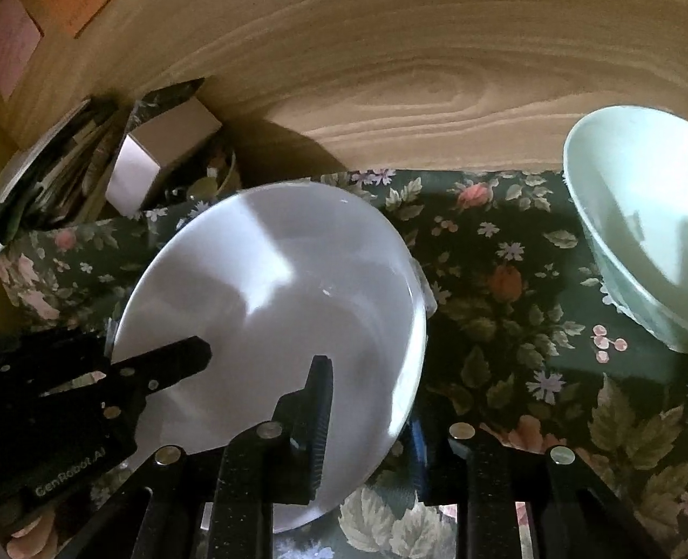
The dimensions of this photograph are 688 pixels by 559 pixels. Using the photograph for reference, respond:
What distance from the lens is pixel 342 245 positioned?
0.484 feet

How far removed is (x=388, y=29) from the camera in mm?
137

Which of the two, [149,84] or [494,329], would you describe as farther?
[149,84]

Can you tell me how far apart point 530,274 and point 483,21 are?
5.13 inches

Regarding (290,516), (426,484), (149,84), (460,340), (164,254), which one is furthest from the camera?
(149,84)

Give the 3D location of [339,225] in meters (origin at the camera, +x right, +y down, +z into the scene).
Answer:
(-0.002, -0.023, 0.143)

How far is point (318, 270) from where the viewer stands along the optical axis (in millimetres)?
164

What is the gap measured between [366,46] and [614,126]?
0.464ft

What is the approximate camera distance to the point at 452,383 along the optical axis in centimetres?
12.6

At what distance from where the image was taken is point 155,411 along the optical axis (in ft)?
0.456

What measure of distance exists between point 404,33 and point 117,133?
0.733 feet

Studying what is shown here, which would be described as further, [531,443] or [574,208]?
[574,208]

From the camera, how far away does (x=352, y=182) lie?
0.669ft

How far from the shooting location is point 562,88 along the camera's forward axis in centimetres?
13.1

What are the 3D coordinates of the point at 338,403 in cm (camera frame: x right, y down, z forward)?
(-0.3, 5.2, 13.4)

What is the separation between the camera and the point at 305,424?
0.081 m

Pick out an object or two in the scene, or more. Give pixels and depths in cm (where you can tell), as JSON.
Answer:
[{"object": "plate", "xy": [273, 318], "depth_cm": 17.0}, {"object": "pale green bowl", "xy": [683, 243]}]

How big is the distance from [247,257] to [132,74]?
0.604ft
